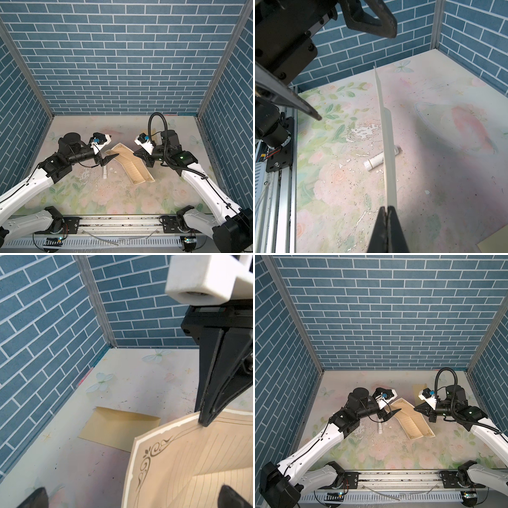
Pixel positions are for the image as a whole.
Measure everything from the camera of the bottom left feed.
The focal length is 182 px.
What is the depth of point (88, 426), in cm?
55.3
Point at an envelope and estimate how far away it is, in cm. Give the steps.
Location: (117, 430)
Edge pixels: (115, 448), (123, 410)
Size in pixels = √((123 - 115)² + (448 - 410)²) = 39 px
Real size ≈ 11.0 cm
Depth = focal length · real size / size in pixels = 182 · 11.0 / 39 = 51.3 cm
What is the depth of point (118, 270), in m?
0.67
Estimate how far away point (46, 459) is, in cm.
51.3
